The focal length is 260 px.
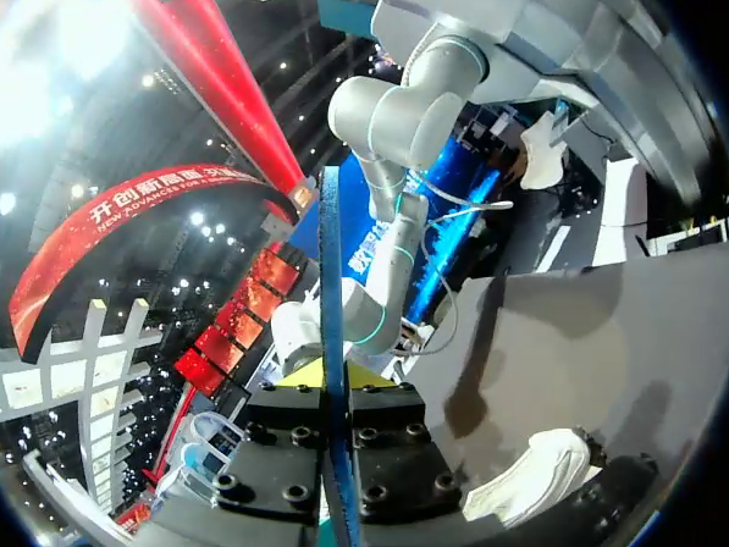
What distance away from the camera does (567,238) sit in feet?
4.69

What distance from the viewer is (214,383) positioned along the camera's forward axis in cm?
570.3

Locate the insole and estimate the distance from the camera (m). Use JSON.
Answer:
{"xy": [330, 269], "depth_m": 0.099}

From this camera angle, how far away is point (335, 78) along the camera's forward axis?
5.21 meters

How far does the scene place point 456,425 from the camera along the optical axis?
483 mm

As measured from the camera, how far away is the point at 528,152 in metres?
1.55

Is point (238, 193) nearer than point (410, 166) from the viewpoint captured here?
No

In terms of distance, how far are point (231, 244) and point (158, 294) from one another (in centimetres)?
233.4

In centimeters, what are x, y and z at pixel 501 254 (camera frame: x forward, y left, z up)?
(240.9, -141.9, 18.6)

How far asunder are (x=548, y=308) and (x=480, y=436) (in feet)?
0.94

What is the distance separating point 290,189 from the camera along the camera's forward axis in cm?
614.9

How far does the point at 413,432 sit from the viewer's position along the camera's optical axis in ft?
0.23

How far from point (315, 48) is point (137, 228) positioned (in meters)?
5.28

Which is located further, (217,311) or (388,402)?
(217,311)

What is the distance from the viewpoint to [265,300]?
256.26 inches

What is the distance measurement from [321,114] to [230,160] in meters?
2.78

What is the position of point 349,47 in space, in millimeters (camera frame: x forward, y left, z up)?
(4648, 252, 5698)

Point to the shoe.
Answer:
[534,478]

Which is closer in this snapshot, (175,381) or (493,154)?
(493,154)
